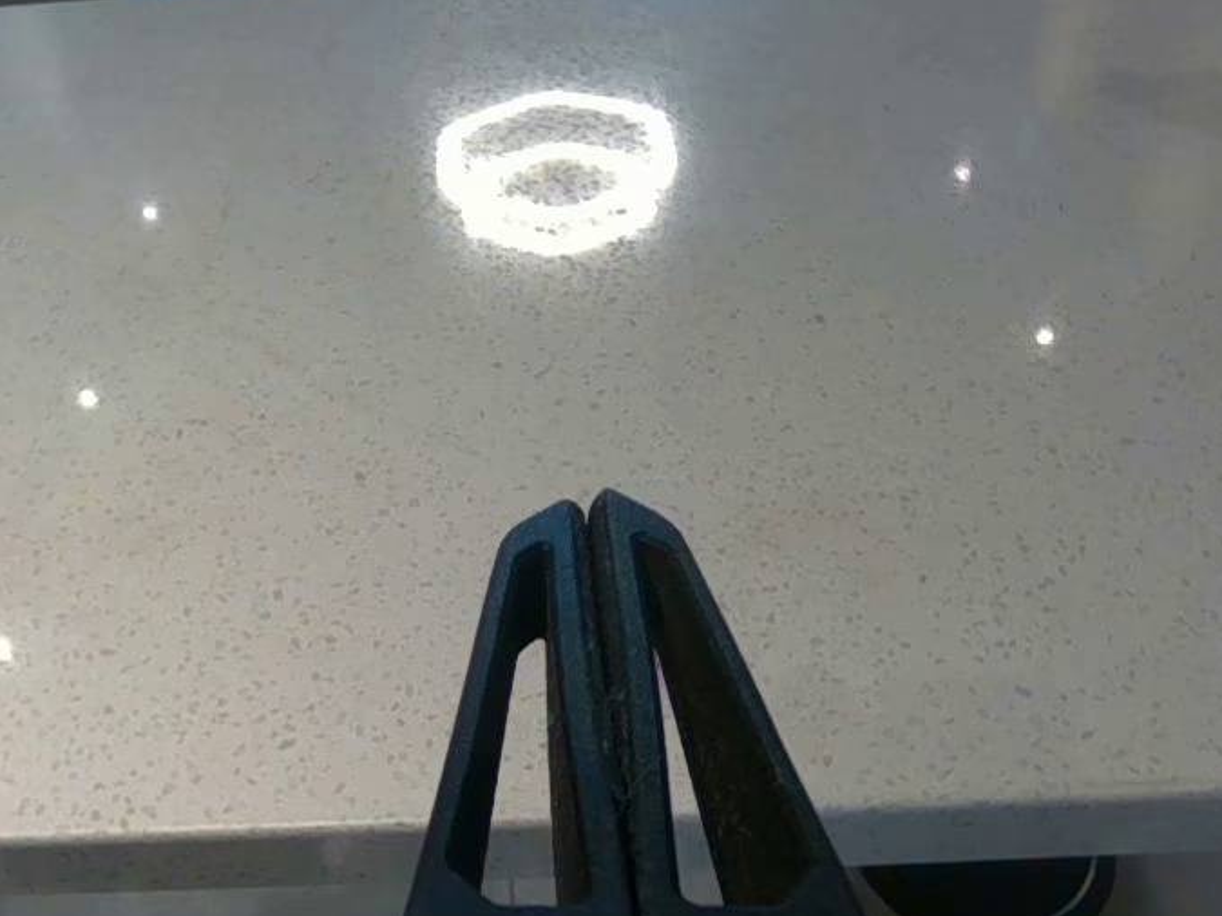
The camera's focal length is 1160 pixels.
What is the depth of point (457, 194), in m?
0.55
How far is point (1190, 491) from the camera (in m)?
0.40
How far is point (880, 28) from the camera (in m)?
0.63
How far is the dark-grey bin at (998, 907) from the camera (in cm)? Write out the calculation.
Real size ~ 16.1 cm
Edges: (893, 912), (1106, 903)
Size in pixels = sqrt((1106 - 893)**2 + (912 - 903)**2) = 213 px
Depth = focal length * real size / size in pixels = 1160 * 16.1 / 213 = 87.7 cm
